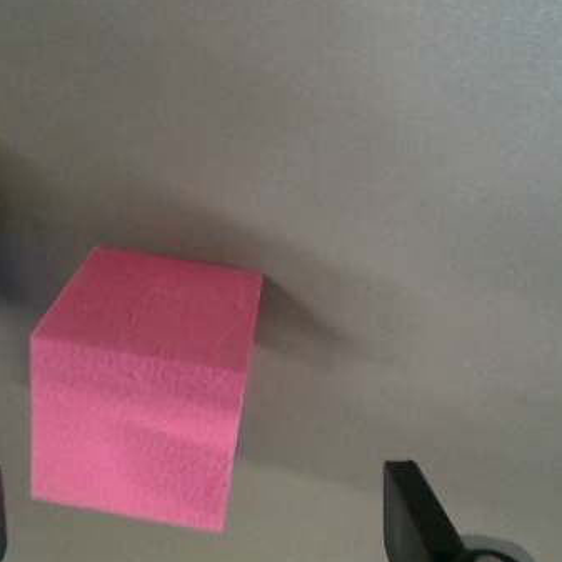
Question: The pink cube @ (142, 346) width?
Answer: about 5.9 centimetres

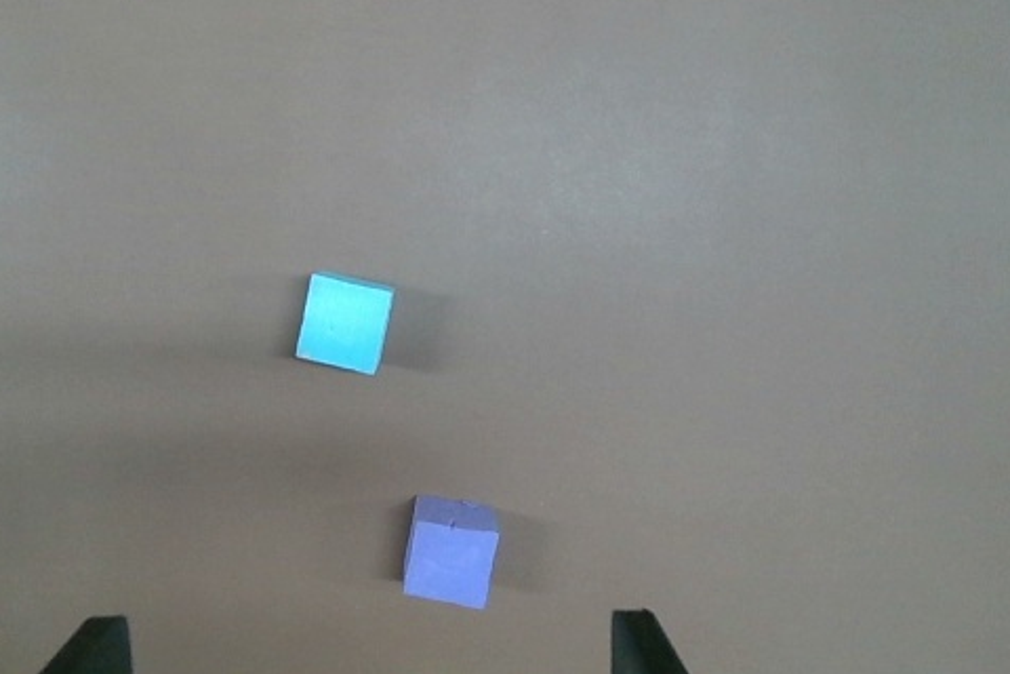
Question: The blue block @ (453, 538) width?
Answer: about 6.3 centimetres

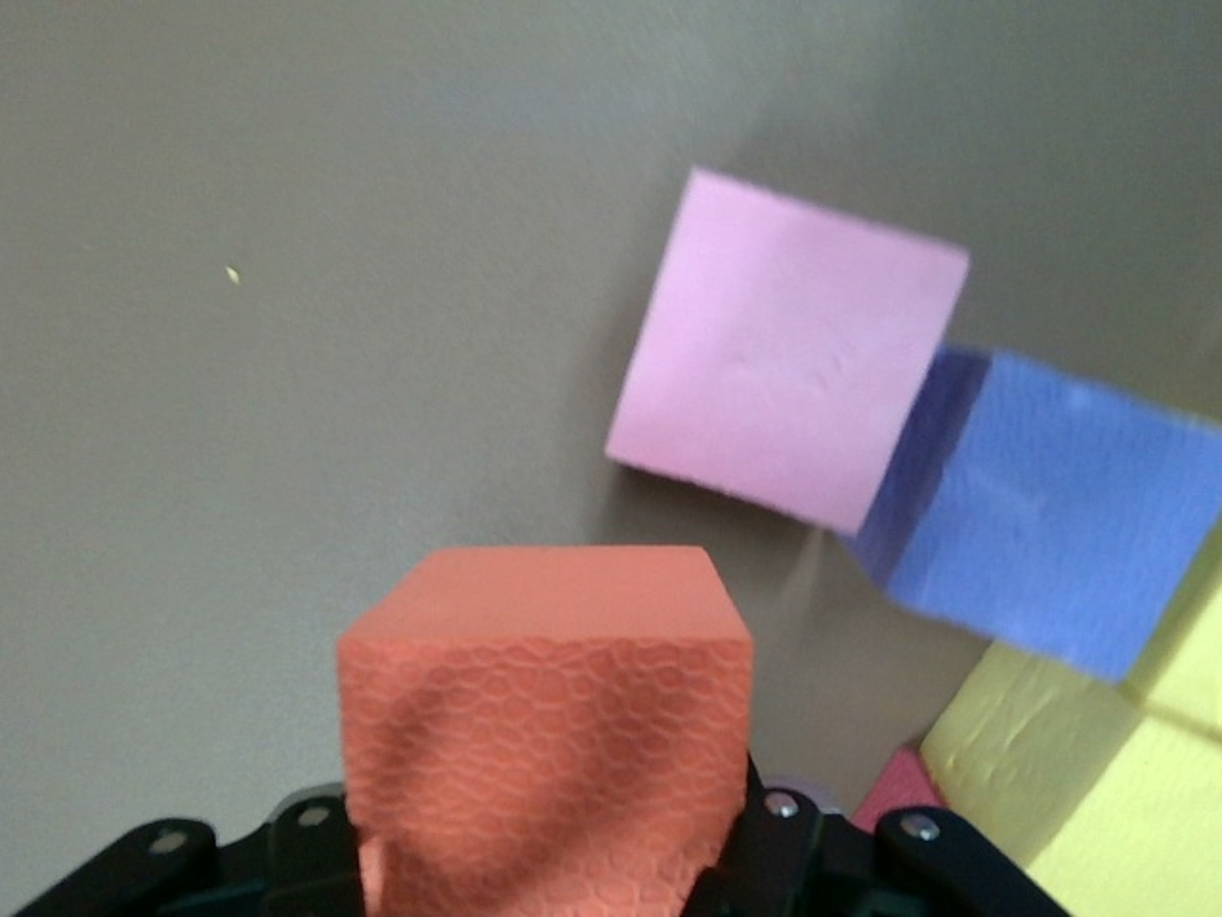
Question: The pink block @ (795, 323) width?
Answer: about 5.7 centimetres

